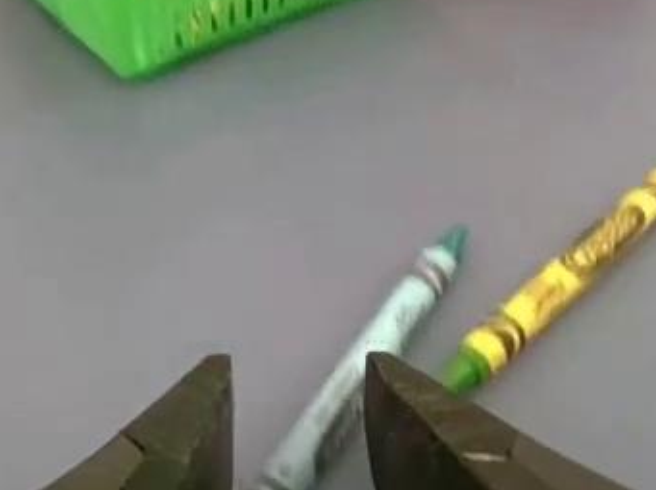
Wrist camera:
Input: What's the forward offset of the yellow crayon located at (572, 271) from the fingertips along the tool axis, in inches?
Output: 1.3 inches.
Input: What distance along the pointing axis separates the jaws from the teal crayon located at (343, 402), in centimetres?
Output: 1.2 centimetres in the pointing direction.
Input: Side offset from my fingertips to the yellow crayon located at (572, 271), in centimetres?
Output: About 6.1 centimetres right, I think.
